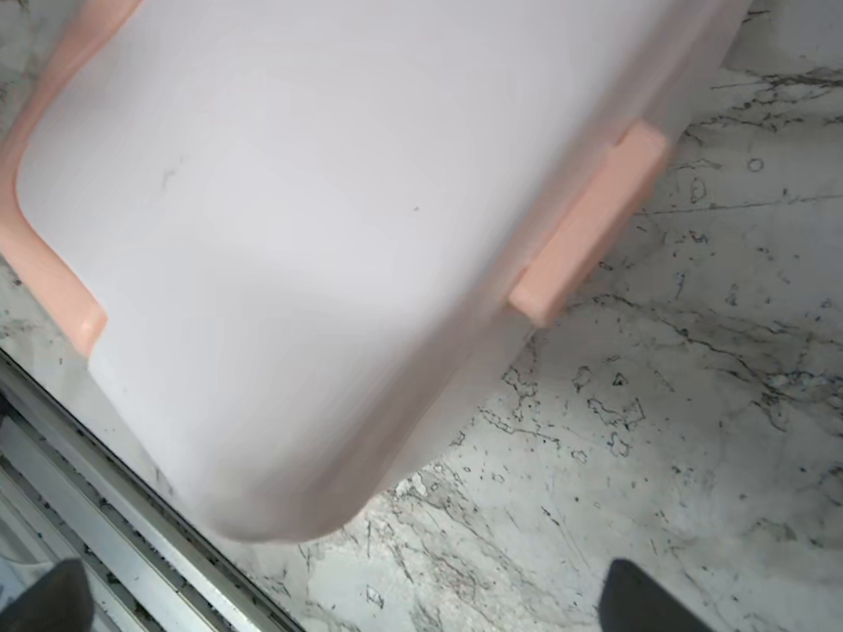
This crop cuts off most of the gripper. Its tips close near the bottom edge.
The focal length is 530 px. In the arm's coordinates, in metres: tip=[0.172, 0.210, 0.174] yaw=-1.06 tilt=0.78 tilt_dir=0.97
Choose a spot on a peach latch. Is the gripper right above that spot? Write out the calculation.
Peach latch: at (619, 188)
Spot straight below the gripper: (492, 493)
Offset right in the picture ≈ 0.051 m
Offset up in the picture ≈ 0.071 m
Picture right, in the arm's axes = (cos(yaw), sin(yaw)) = (cos(-1.06), sin(-1.06)) = (0.489, -0.872)
Picture up, in the arm's axes = (-sin(yaw), cos(yaw)) = (0.872, 0.489)
Move = offset right · picture right + offset up · picture up = 0.051 · (0.489, -0.872) + 0.071 · (0.872, 0.489) = (0.087, -0.010) m
Target = tip + move = (0.172, 0.210) + (0.087, -0.010) = (0.259, 0.200) m
Length of the move = √(0.087² + (-0.010)²) = 0.088 m
Lined up (within 0.02 m)? 0.088 ≥ 0.02, so no
